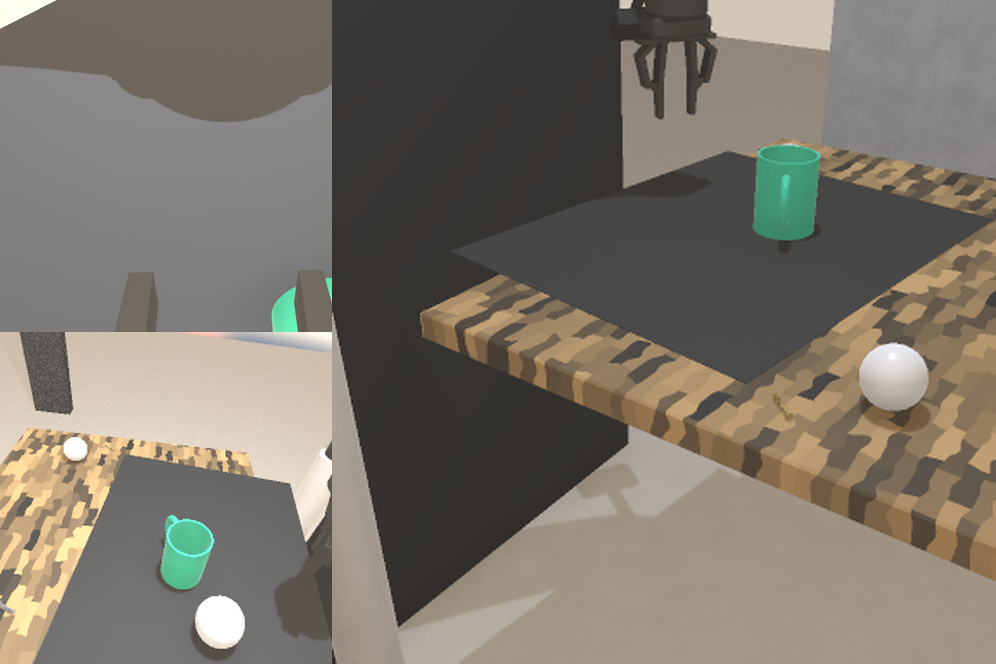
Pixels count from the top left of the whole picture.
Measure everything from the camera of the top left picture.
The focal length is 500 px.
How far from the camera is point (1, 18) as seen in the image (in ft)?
3.237

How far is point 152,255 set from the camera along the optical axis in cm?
27.7

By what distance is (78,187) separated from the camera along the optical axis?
24.8 centimetres

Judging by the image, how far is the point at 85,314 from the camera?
318 millimetres

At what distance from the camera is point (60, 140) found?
0.754ft

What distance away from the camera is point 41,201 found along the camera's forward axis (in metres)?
0.256

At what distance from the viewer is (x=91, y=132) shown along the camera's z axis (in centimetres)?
22.5

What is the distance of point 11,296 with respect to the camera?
31.0 cm

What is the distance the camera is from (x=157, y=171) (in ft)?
0.780
